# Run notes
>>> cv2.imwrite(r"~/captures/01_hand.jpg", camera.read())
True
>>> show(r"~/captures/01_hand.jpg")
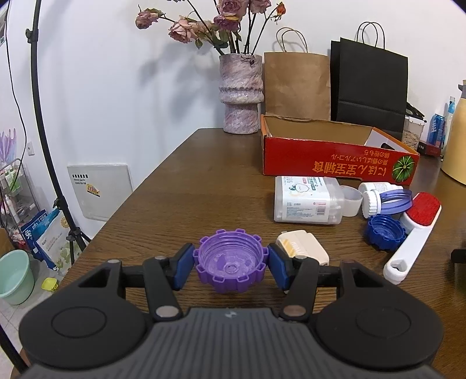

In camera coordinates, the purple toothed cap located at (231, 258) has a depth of 146 mm.
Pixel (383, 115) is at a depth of 515 mm.
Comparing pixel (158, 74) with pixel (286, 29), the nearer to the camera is pixel (286, 29).
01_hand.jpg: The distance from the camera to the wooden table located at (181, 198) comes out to 315 mm.
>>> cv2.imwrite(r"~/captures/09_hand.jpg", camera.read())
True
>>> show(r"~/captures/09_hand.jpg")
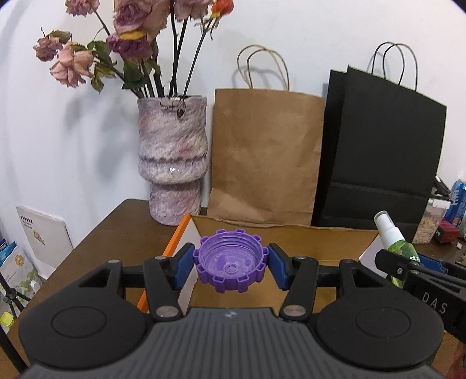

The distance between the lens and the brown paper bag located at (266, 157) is 378 mm.
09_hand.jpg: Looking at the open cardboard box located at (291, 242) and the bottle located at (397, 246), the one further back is the open cardboard box.
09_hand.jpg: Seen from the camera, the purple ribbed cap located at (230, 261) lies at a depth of 143 mm.
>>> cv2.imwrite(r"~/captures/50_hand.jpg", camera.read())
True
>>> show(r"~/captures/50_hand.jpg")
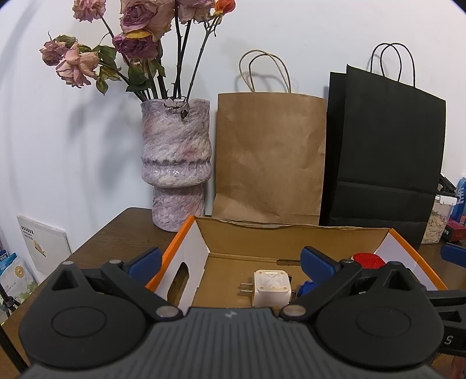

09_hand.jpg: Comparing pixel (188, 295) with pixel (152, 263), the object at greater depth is pixel (188, 295).
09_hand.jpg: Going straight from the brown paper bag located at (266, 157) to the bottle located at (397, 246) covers 271 mm.
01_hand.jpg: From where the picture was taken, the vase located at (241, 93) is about 548 mm away.
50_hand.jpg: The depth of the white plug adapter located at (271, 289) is 226 mm.
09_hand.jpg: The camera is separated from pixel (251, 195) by 406 mm.
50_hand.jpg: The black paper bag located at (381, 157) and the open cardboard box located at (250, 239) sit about 263 mm from each other.
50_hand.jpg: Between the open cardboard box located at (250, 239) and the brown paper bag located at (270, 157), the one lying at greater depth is the brown paper bag.
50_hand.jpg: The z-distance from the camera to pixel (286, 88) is 389 mm.
